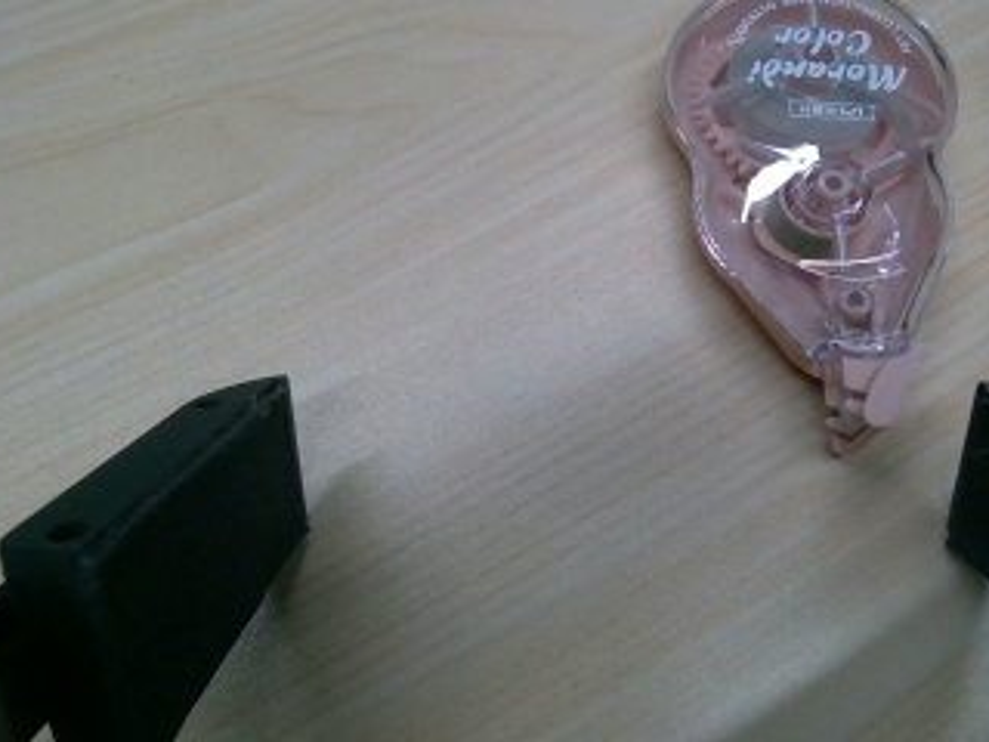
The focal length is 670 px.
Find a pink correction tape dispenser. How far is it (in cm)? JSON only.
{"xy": [808, 81], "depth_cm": 11.6}
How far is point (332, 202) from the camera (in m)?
0.125
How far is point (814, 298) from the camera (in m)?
0.105
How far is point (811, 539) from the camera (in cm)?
9.7
